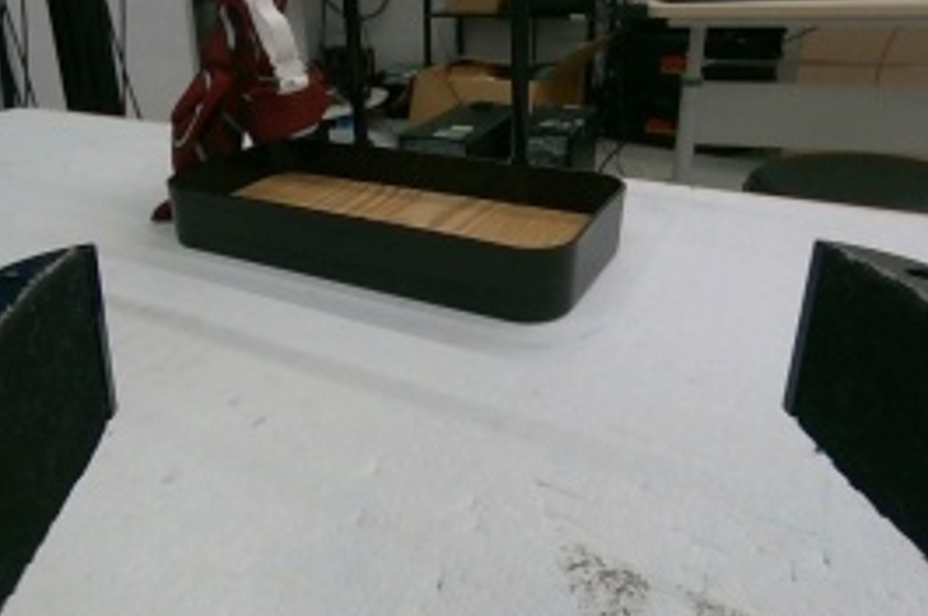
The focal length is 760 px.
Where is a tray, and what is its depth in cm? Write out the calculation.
Position in the image: (288, 215)
Edge pixels: (174, 202), (616, 254)
Size in the image = √((616 - 174)² + (254 - 202)²) = 445 px
Physical size ≈ 19.7 cm
Distance from the camera = focal length · physical size / size in the image = 760 · 19.7 / 445 = 33.6 cm
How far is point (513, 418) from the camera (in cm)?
22.5
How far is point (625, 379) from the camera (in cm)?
24.2
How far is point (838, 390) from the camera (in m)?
0.08
